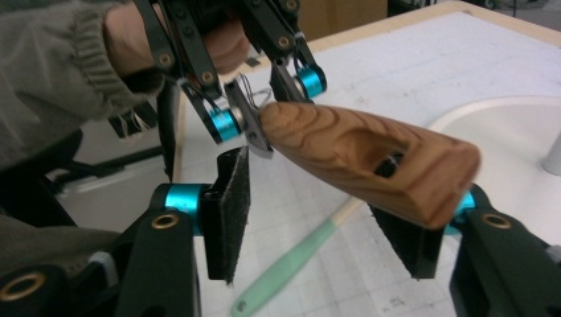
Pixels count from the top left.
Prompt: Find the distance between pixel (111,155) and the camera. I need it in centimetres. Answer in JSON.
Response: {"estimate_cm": 162.7}

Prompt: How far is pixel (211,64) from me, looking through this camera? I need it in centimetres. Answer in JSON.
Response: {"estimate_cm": 13.9}

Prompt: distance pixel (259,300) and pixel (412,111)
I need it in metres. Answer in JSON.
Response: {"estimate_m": 0.263}

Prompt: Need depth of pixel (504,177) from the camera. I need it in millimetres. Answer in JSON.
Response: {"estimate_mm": 231}

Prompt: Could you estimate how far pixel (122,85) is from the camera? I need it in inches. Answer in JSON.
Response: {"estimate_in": 10.0}

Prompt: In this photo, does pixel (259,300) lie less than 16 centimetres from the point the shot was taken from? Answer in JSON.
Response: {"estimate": false}

